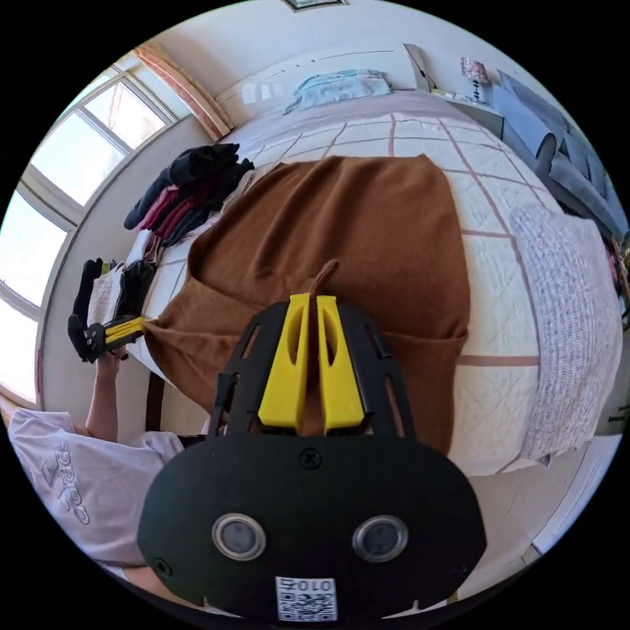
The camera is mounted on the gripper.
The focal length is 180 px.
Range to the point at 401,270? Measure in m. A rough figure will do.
Approx. 0.19 meters.
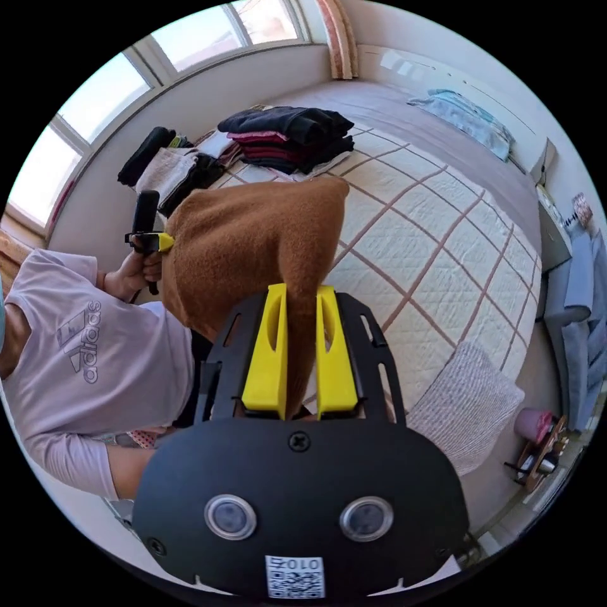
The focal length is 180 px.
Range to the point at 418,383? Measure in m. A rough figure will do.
Approx. 0.28 meters.
